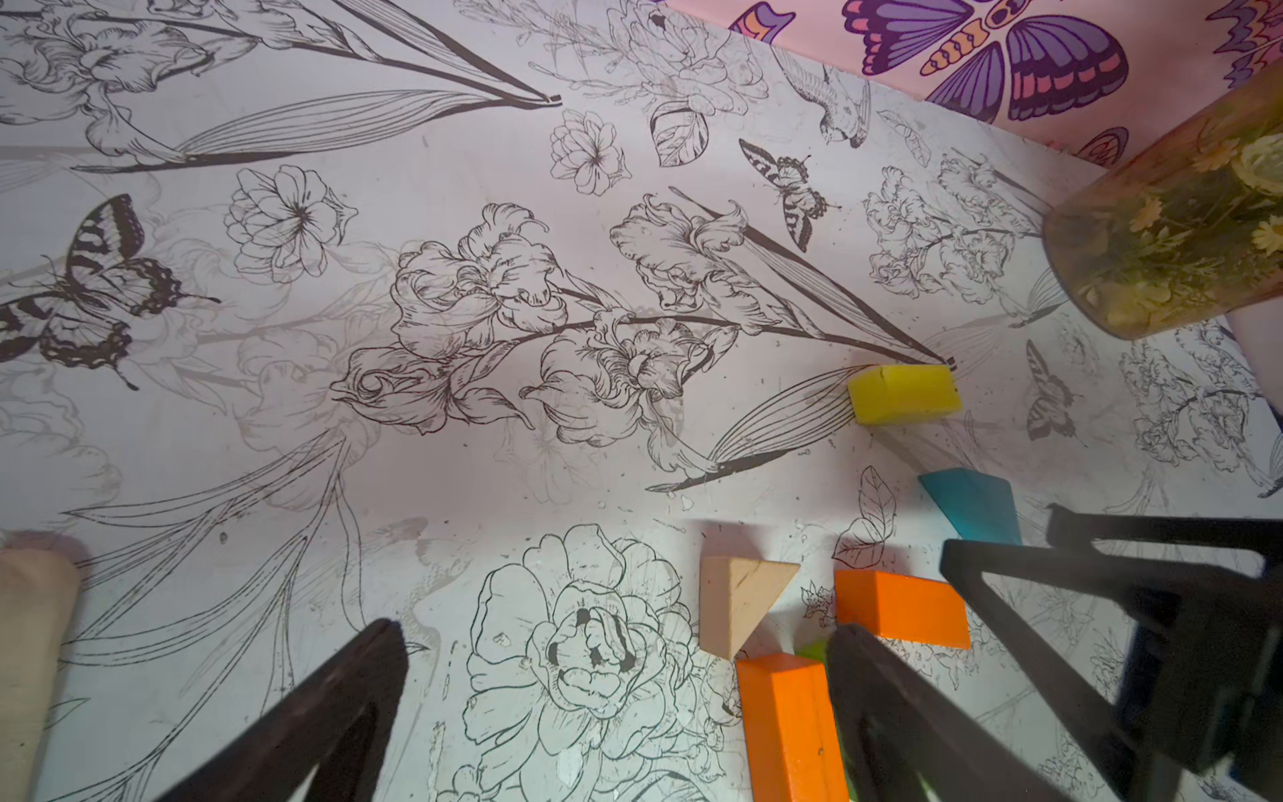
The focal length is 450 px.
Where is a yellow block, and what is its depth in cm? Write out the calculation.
Pixel: (897, 393)
Edges: (850, 397), (957, 391)
Apparent span = sqrt((957 - 850)**2 + (397 - 391)**2) = 107 px
True span ~ 6.7 cm
Distance from the camera = focal length * true span / apparent span = 450 * 6.7 / 107 = 28.2 cm
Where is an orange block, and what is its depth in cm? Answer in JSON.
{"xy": [906, 608], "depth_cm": 23.1}
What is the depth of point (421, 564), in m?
0.197
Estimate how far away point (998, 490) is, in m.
0.278
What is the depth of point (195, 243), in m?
0.208
